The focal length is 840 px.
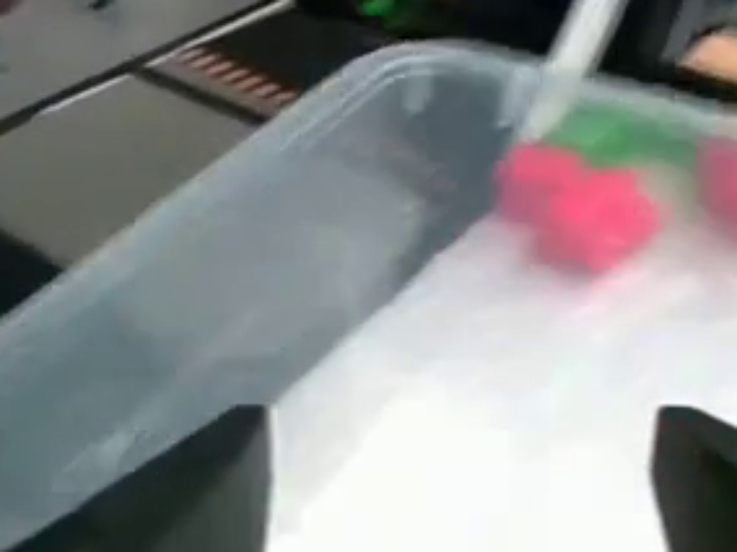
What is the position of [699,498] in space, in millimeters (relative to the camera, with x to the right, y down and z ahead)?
(37, 25, 91)

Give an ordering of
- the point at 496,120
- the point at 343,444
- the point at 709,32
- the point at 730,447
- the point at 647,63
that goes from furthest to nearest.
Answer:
the point at 709,32 → the point at 647,63 → the point at 343,444 → the point at 496,120 → the point at 730,447

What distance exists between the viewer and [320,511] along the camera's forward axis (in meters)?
0.322

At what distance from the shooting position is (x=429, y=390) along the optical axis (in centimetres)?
37.3

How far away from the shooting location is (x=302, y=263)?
30.3 cm

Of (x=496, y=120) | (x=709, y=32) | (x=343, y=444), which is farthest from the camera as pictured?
(x=709, y=32)

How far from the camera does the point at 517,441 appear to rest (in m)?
0.351

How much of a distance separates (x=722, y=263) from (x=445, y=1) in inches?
12.81

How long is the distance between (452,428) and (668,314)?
0.135 meters

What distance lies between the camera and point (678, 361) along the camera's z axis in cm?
38.9

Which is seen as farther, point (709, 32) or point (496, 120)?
point (709, 32)

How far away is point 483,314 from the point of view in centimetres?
41.1

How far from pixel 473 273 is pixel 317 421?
12.6 centimetres

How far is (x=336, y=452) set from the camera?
13.57 inches

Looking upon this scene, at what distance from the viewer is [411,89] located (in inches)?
11.68

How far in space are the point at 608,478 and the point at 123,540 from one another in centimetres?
30.0

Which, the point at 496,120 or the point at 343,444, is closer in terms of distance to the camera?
the point at 496,120

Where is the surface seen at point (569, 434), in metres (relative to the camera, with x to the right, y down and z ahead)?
(0.086, 0.068, 0.354)

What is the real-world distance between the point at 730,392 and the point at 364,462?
0.558ft

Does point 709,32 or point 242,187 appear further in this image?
point 709,32

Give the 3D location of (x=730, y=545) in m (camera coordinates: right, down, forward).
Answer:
(0.038, 0.028, 0.085)

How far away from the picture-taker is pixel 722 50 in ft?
1.994

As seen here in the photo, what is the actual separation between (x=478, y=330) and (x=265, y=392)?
0.359 ft
